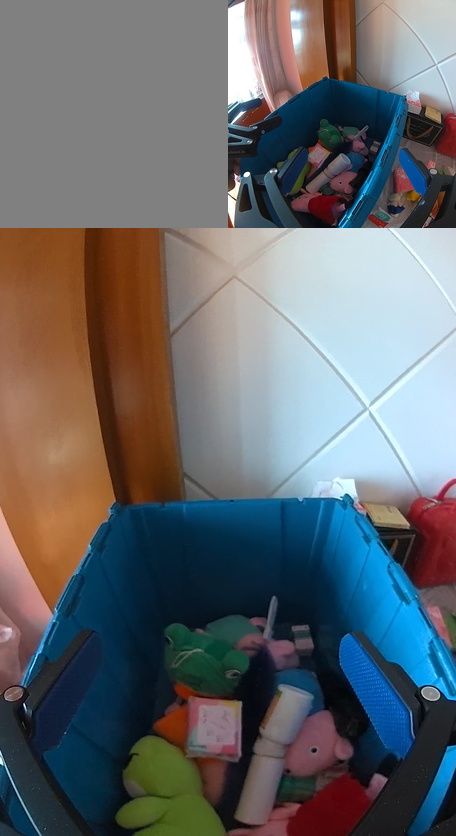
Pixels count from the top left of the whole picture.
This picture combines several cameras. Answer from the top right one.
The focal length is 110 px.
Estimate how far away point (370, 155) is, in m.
0.52
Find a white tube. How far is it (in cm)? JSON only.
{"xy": [329, 171], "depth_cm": 35.5}
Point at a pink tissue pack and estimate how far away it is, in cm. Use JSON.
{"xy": [318, 155], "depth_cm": 39.8}
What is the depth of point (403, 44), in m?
0.42
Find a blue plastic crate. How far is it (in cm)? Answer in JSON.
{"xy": [388, 153], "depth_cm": 21.8}
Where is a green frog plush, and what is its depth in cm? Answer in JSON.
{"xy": [329, 135], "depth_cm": 43.8}
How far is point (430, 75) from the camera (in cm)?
43.6
